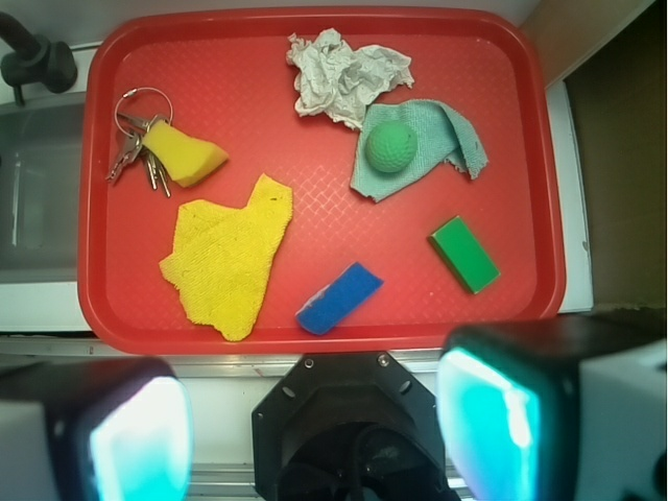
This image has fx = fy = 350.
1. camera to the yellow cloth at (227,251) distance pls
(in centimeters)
28.4 centimeters
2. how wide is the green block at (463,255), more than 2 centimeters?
Yes
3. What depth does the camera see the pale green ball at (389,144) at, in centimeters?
25.9 centimeters
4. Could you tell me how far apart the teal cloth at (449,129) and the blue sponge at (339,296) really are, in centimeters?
16.7 centimeters
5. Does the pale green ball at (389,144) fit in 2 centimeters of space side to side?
No
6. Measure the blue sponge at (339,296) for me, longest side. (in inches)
2.8 inches
